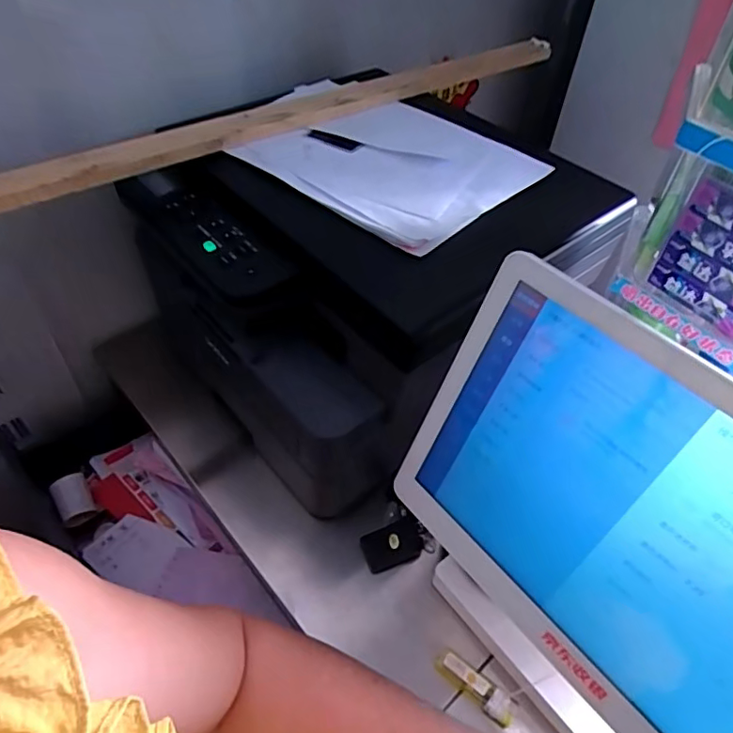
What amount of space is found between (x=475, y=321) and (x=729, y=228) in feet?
0.553

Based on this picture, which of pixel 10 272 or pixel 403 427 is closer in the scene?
pixel 403 427

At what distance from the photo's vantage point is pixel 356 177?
487mm

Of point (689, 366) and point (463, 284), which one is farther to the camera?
point (463, 284)

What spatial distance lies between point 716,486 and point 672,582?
67mm

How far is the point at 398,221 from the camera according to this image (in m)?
0.454

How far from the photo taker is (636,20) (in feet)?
2.316

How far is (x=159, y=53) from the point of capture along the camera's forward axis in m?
0.647

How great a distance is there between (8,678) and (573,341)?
0.303 metres

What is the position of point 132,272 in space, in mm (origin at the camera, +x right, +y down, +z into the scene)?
(-270, -108, 620)

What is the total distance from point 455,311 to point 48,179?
348mm

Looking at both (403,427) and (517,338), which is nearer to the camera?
(517,338)

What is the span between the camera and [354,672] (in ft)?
1.037

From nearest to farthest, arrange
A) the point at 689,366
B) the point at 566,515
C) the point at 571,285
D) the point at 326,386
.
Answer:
the point at 689,366
the point at 571,285
the point at 566,515
the point at 326,386

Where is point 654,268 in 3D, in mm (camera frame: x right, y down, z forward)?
(210, -72, 390)

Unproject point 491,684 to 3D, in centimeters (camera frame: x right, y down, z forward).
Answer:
(10.6, 27.0, 45.5)

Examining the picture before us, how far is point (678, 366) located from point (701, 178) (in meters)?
0.140

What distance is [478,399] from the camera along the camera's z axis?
15.02 inches

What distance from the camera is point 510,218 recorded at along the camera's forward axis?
465mm

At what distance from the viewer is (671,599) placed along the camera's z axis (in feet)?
1.019

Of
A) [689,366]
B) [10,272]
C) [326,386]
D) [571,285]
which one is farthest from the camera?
[10,272]

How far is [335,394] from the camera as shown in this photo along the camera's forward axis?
0.454m

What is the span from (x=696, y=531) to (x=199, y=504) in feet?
1.814
